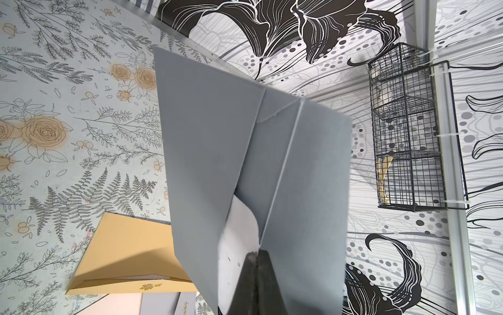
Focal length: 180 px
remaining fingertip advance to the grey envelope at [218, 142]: 0.033 meters
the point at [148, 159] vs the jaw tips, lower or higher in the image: Higher
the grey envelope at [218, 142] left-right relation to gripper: Left
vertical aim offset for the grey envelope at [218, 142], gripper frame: Up by 0.049 meters
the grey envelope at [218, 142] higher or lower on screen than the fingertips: Higher
